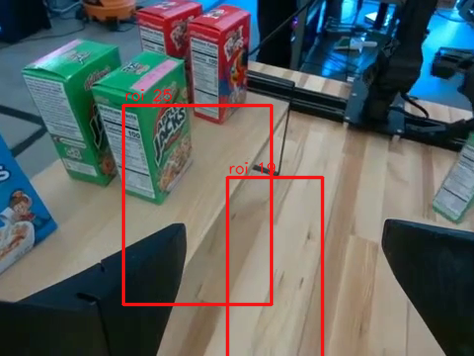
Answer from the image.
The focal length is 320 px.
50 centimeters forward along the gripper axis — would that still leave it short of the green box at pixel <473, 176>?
no
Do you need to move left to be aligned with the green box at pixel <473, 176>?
no
